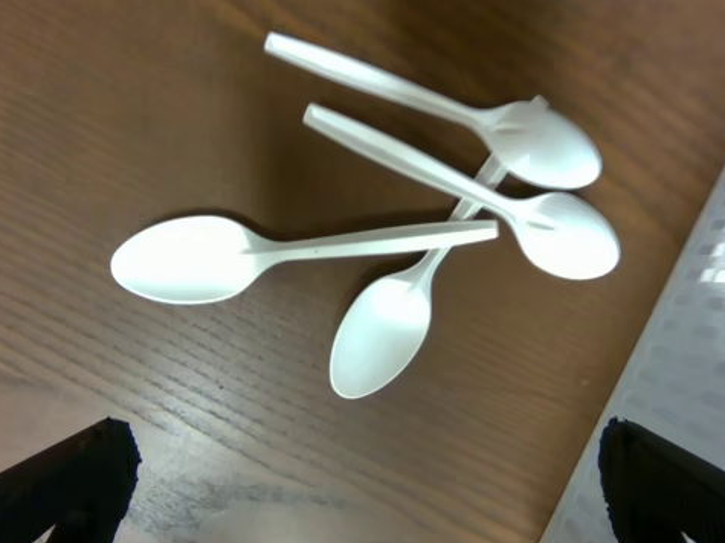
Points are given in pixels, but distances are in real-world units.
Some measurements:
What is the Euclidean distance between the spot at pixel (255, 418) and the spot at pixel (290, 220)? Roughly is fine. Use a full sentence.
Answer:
Going straight from the spot at pixel (255, 418) to the spot at pixel (290, 220) covers 9 cm.
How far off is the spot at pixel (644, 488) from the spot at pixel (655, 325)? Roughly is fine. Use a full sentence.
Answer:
The vector from the spot at pixel (655, 325) to the spot at pixel (644, 488) has a length of 20 cm.
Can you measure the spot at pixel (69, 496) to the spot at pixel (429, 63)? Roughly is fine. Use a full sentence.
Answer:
The real-world distance between the spot at pixel (69, 496) and the spot at pixel (429, 63) is approximately 22 cm.
